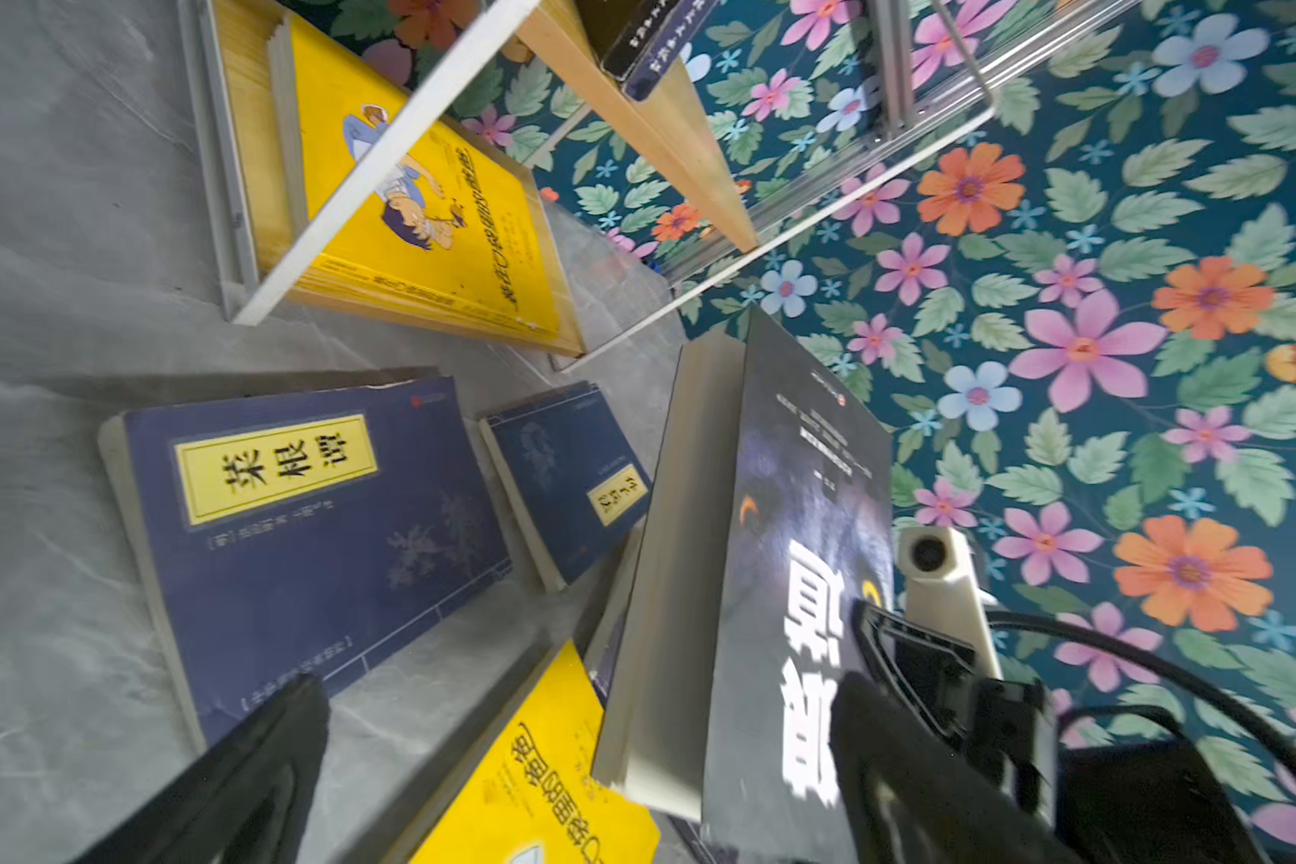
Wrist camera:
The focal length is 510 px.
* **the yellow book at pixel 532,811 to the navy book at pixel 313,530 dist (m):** 0.185
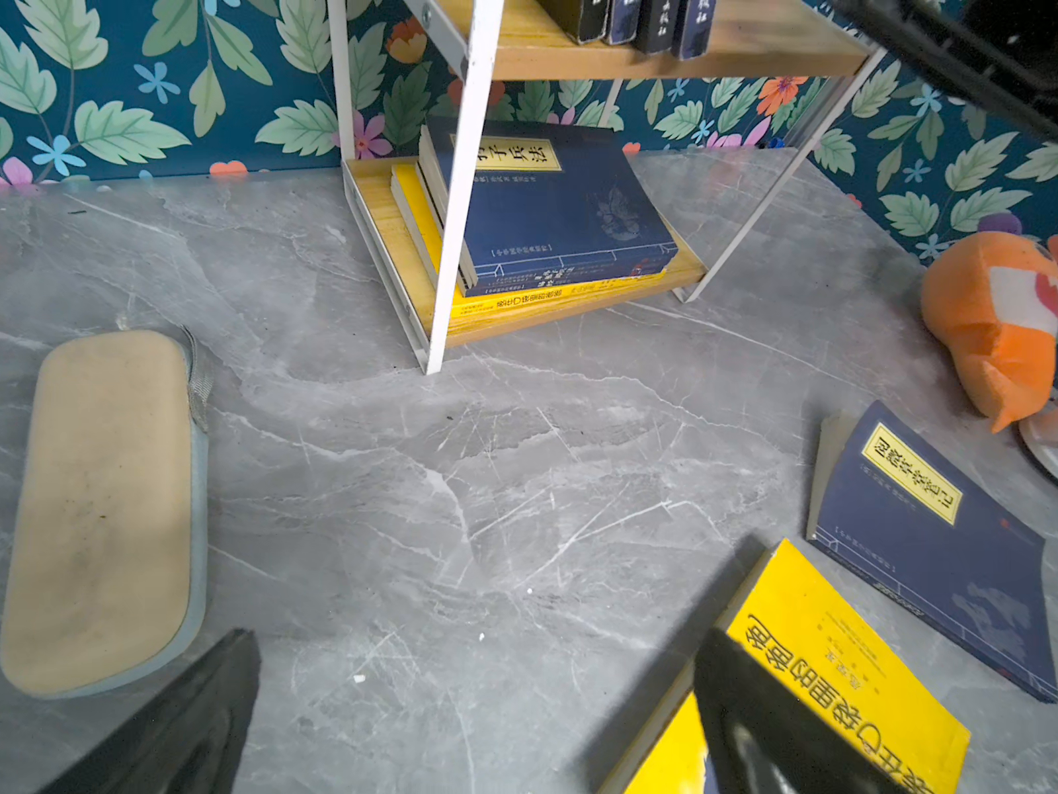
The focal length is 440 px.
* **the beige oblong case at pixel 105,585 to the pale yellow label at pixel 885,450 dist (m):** 0.532
